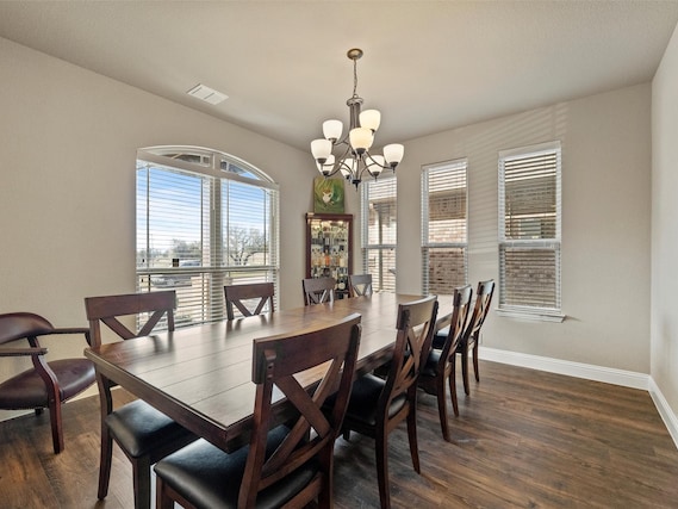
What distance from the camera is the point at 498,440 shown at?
231 cm

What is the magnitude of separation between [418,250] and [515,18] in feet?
9.06

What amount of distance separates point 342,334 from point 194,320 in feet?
9.85

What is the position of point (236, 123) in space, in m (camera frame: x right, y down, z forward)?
(-1.25, -1.59, 3.98)

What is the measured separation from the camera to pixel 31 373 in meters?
2.18

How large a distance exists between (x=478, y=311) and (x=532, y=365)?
5.12 feet

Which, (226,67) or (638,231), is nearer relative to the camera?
(226,67)

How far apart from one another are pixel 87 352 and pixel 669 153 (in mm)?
4099

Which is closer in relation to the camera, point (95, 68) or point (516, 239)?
point (95, 68)

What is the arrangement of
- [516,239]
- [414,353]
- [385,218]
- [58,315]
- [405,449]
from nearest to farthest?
[414,353]
[405,449]
[58,315]
[516,239]
[385,218]

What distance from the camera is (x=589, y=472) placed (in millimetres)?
2003

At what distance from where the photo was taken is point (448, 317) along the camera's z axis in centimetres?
252

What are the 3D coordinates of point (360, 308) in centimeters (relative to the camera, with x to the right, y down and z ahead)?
(18, 46, 288)

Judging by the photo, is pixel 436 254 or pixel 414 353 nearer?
pixel 414 353

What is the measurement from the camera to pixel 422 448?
2192mm

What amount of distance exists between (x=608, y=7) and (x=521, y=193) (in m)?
1.91

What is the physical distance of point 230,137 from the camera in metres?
3.97

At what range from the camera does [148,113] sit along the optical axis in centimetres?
322

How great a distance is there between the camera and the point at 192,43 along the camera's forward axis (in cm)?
246

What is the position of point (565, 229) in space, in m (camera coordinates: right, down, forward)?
(2.37, -0.26, 3.62)

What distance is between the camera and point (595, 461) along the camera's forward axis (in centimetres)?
211

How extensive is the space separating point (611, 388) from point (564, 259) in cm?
128

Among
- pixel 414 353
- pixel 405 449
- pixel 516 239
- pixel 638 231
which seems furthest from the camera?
pixel 516 239
